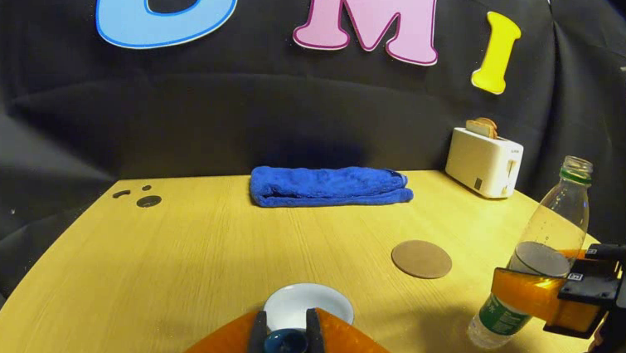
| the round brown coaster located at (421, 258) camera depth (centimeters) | 37 |
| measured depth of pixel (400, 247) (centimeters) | 40 |
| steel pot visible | false |
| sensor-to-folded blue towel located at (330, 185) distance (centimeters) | 61 |
